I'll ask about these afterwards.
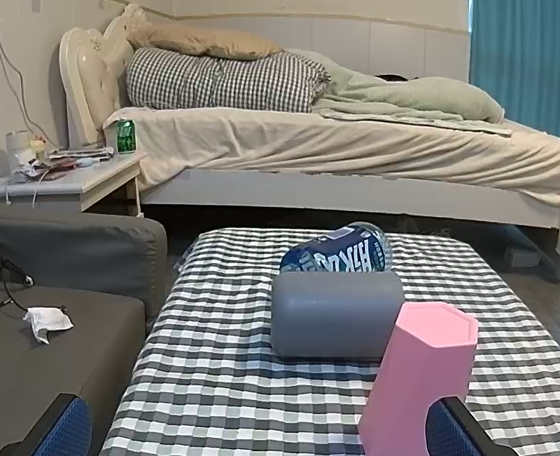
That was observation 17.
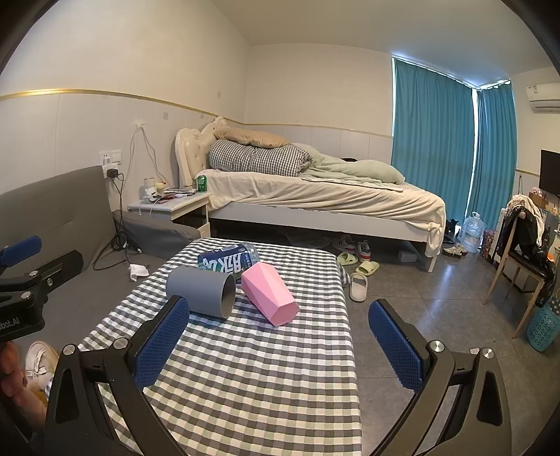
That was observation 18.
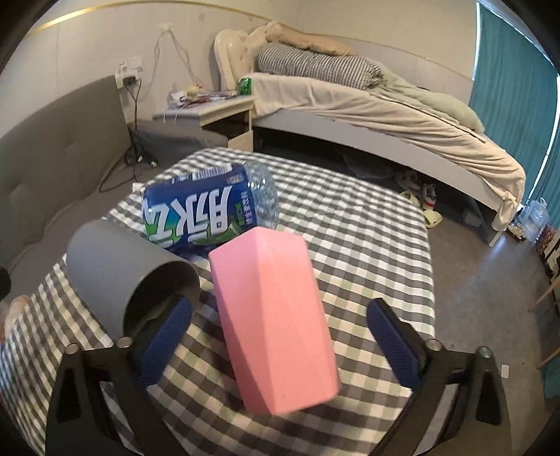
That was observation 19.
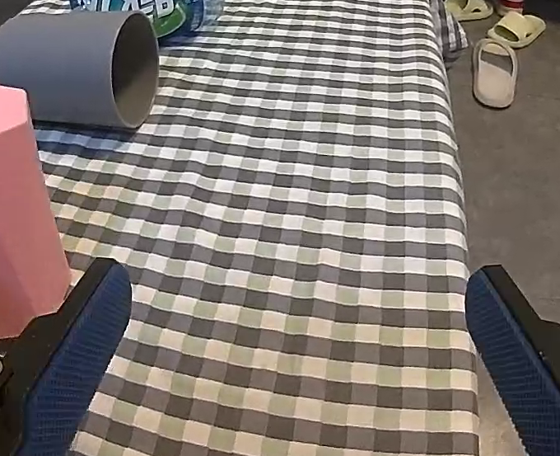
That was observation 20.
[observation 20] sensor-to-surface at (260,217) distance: 0.26 meters
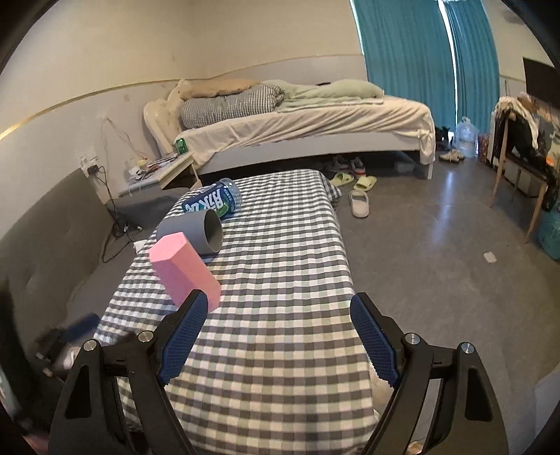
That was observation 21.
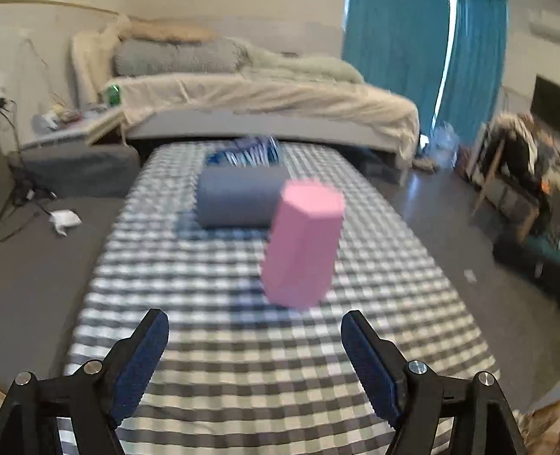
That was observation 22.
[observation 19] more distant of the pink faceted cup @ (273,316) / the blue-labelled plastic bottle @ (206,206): the blue-labelled plastic bottle
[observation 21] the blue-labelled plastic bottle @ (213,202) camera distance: 0.39 meters
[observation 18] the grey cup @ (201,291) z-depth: 0.29 meters
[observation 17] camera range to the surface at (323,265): 0.38 meters
